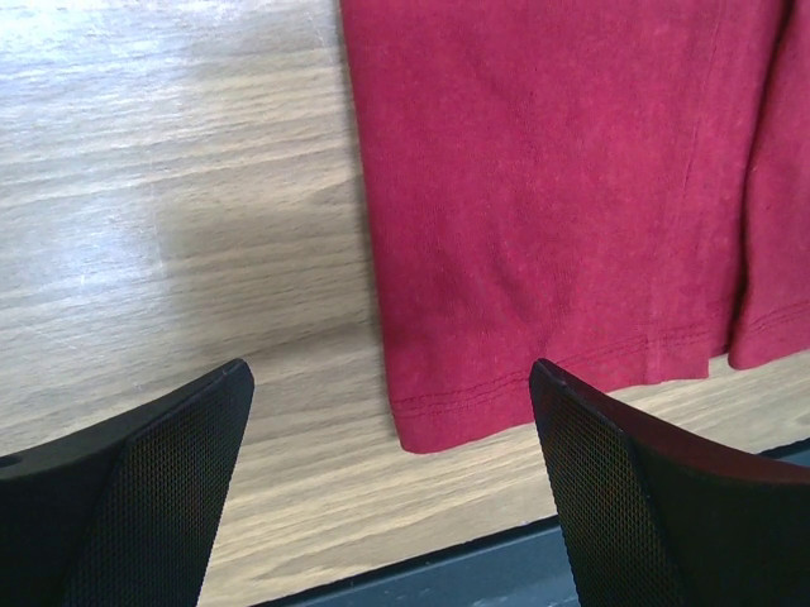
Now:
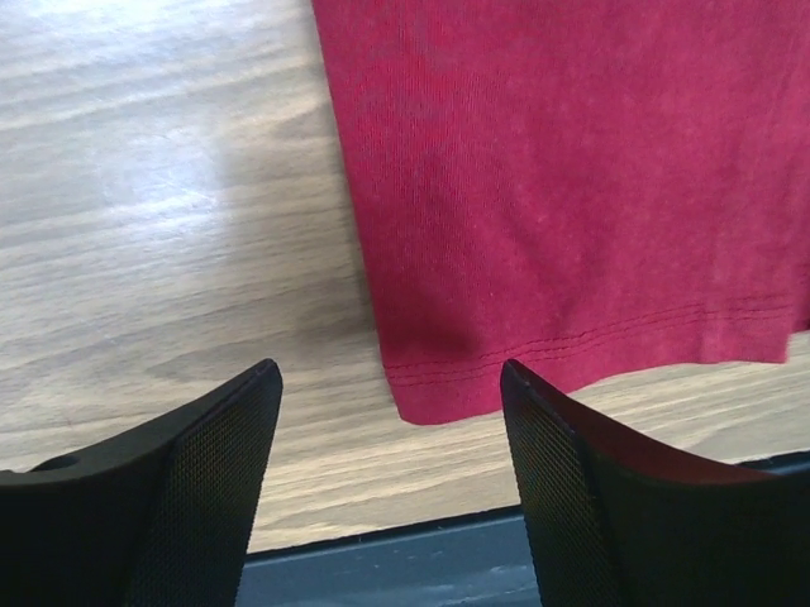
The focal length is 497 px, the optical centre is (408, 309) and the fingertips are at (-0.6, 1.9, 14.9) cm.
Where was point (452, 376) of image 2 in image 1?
[451, 406]
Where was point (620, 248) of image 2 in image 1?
[582, 292]
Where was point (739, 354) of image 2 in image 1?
[675, 374]
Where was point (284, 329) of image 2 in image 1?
[302, 371]
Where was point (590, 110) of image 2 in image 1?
[557, 184]
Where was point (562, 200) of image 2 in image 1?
[537, 253]
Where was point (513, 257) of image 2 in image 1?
[500, 301]
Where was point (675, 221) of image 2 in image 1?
[621, 269]
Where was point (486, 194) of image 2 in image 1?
[480, 249]
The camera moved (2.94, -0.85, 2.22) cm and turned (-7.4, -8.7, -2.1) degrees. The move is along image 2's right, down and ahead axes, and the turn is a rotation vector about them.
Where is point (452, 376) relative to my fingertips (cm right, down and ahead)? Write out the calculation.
Same point in image 1: (451, 406)
Lens distortion: small
Without the rotation = (451, 406) rotated by (7.4, 8.7, 2.1) degrees = (525, 345)
Parallax in x = 525 - 452 = 73 px
Pixels from centre = 525 - 408 = 117 px
Depth = (focal length * move right - pixels from centre * move ahead) / parallax = (497 * 2.94 - 117 * 2.22) / 73 = (1461.18 - 259.74) / 73 = 1201.44 / 73 = 16.5 cm
Right of the camera = (x - centre x) * depth / focal length = (452 - 408) * 16.5 / 497 = 1.5 cm
Down from the camera = (y - centre y) * depth / focal length = (376 - 309) * 16.5 / 497 = 2.2 cm
Offset = (right, down, depth) - fingertips = (1.5, 2.2, 16.5) - (-0.6, 1.9, 14.9) = (2.1, 0.3, 1.6) cm
Would closing now pinch that exact spot? maybe
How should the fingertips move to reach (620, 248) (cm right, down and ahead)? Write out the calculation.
Same point in image 1: (582, 292)
Lens distortion: small
Without the rotation = (582, 292) rotated by (7.4, 8.7, 2.1) degrees = (677, 232)
Parallax in x = 677 - 620 = 57 px
Pixels from centre = 677 - 408 = 269 px
Depth = (focal length * move right - pixels from centre * move ahead) / parallax = (497 * 2.94 - 269 * 2.22) / 57 = (1461.18 - 597.18) / 57 = 864 / 57 = 15.2 cm
Right of the camera = (x - centre x) * depth / focal length = (620 - 408) * 15.2 / 497 = 6.5 cm
Down from the camera = (y - centre y) * depth / focal length = (248 - 309) * 15.2 / 497 = -1.9 cm
Offset = (right, down, depth) - fingertips = (6.5, -1.9, 15.2) - (-0.6, 1.9, 14.9) = (7.1, -3.8, 0.3) cm
Would closing now pinch that exact spot? no
